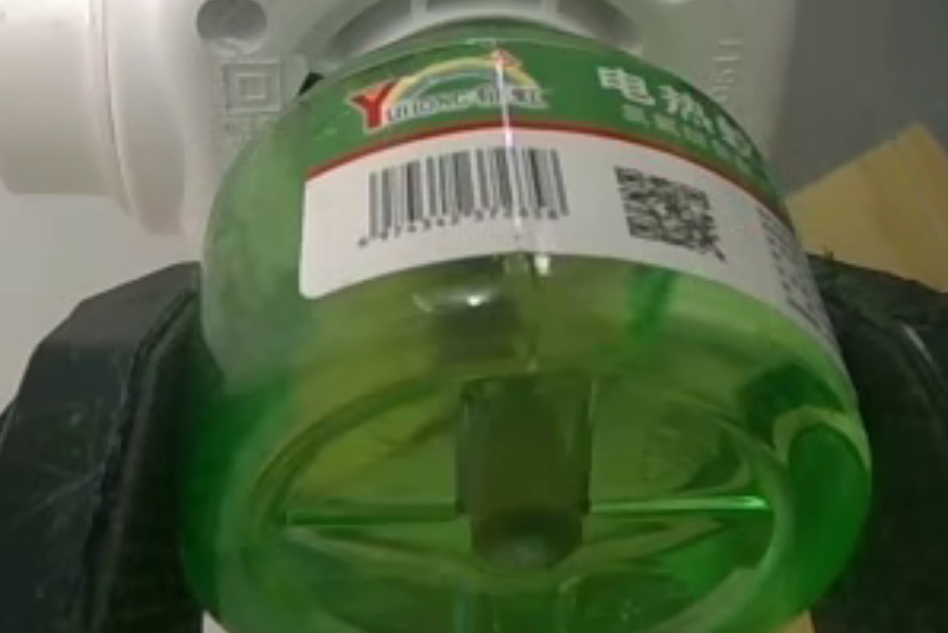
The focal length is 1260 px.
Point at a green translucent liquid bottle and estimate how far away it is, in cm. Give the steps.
Location: (532, 453)
Opposite edges: (202, 367), (841, 367)
Size in pixels = 841 - 202 = 639 px
Real size ≈ 3.7 cm
Distance from the camera = focal length · real size / size in pixels = 1260 · 3.7 / 639 = 7.3 cm
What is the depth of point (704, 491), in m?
0.075
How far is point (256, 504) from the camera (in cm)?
7.3
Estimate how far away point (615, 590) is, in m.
0.080
